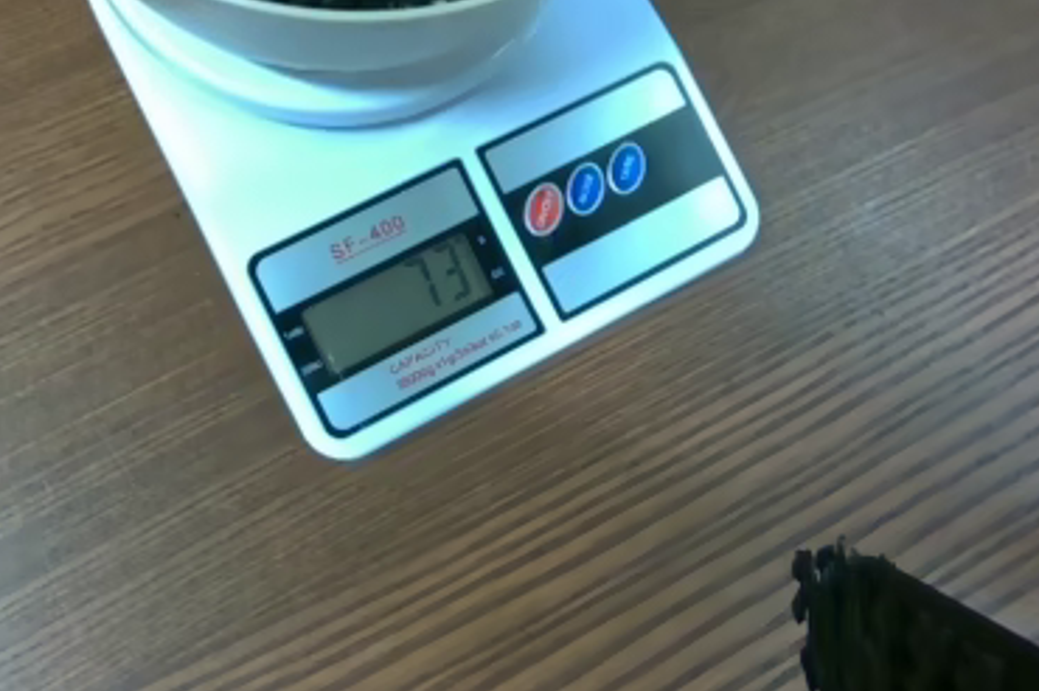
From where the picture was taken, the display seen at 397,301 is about 25.2 cm away.
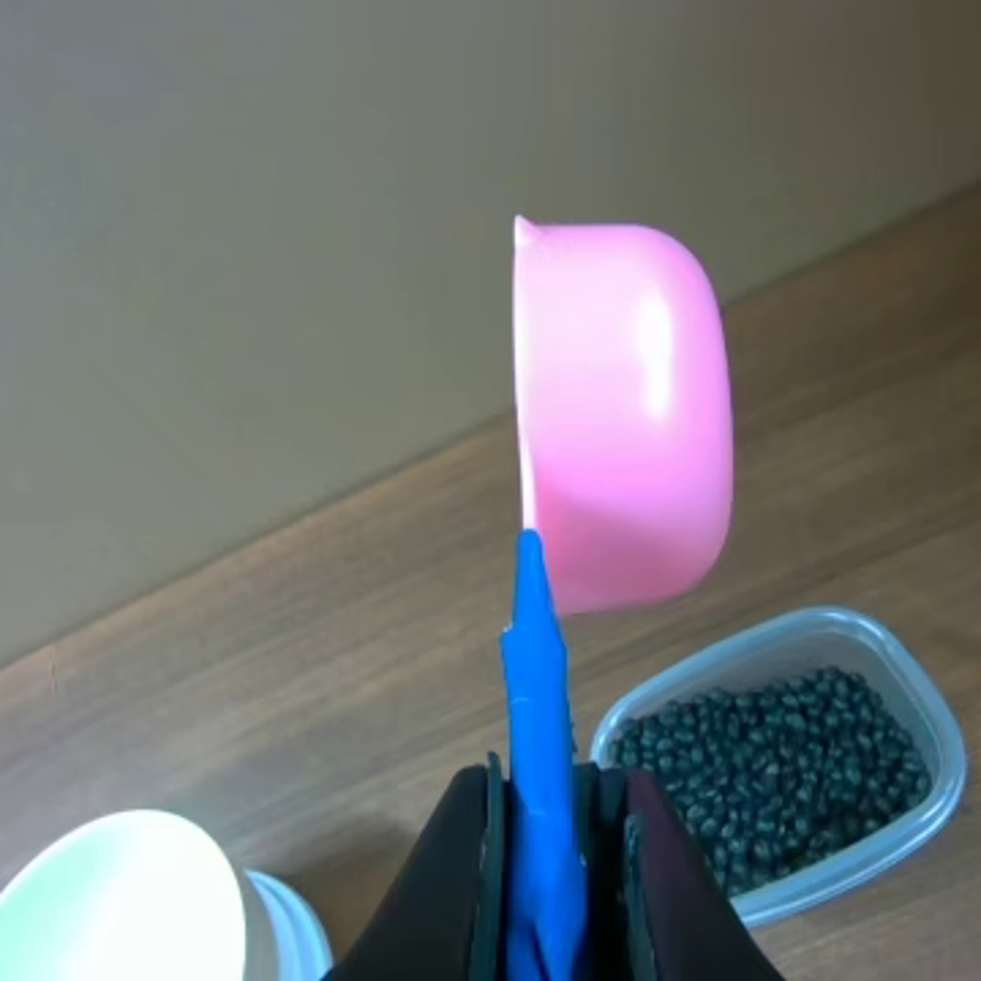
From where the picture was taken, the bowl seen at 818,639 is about 43.3 cm away.
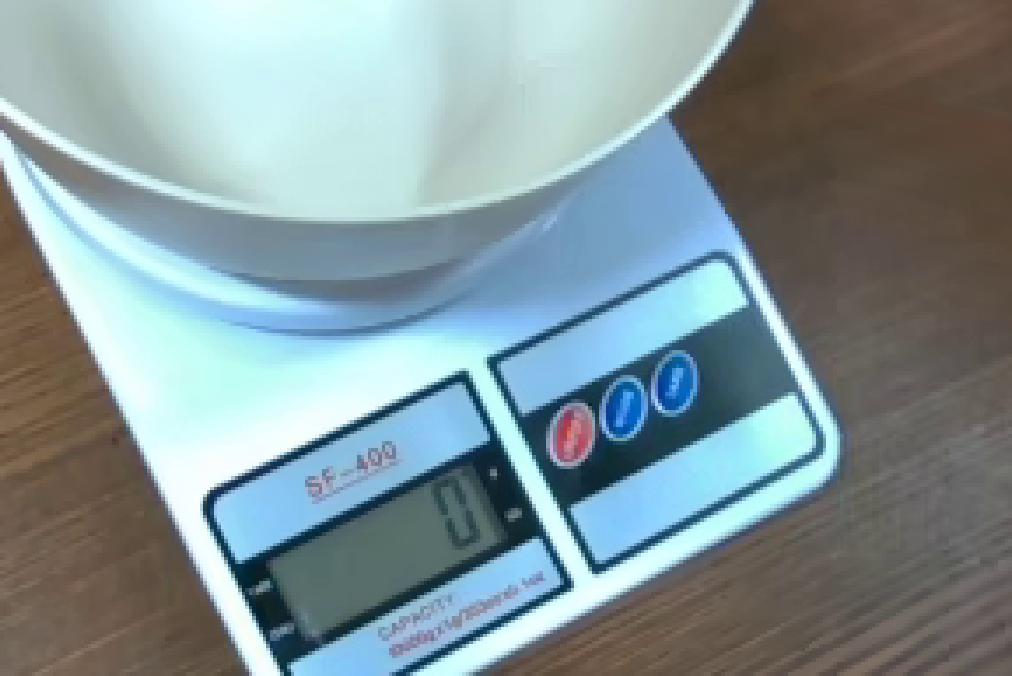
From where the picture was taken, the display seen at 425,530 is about 25.5 cm away.
